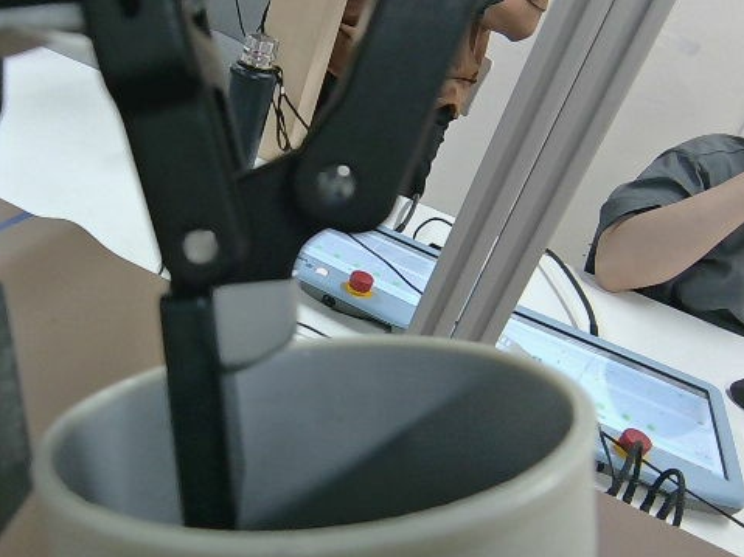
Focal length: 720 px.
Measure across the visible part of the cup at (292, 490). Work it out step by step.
Actual size ≈ 8.4 cm
Edges: (36, 490), (592, 490)
Size in pixels = 592 − 36 = 556 px
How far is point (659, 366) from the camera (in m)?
0.890
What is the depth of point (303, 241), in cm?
10.9
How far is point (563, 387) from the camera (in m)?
0.129
